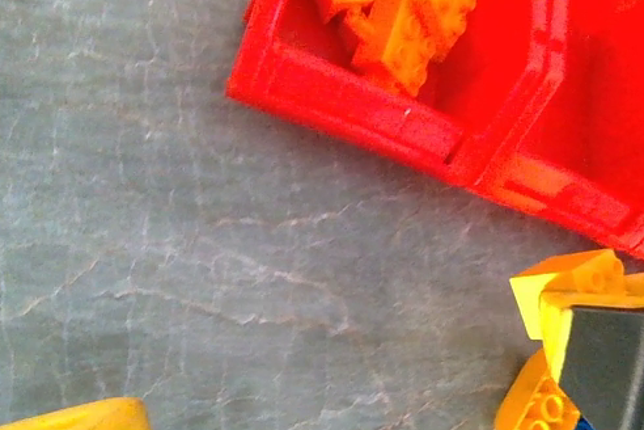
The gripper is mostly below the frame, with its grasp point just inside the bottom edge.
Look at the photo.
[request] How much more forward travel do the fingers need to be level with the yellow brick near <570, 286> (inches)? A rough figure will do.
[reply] ~5 in
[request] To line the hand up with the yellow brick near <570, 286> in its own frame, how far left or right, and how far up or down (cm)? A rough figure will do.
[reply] 8 cm to the right; 5 cm down
